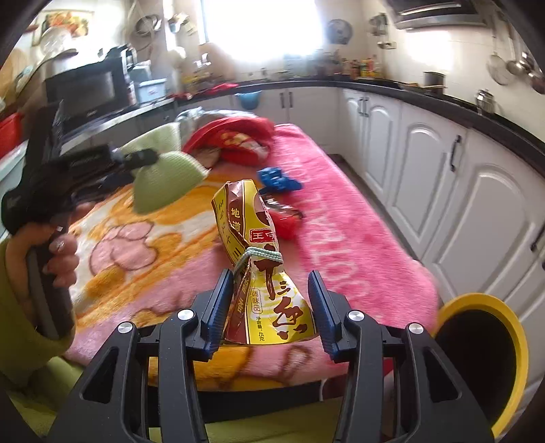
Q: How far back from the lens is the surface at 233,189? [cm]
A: about 14.2 centimeters
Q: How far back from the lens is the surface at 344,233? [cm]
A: about 27.9 centimeters
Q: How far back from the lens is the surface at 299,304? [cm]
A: about 10.1 centimeters
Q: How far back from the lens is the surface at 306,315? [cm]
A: about 9.8 centimeters
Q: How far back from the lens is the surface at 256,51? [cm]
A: about 153.4 centimeters
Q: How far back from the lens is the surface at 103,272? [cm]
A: about 23.7 centimeters
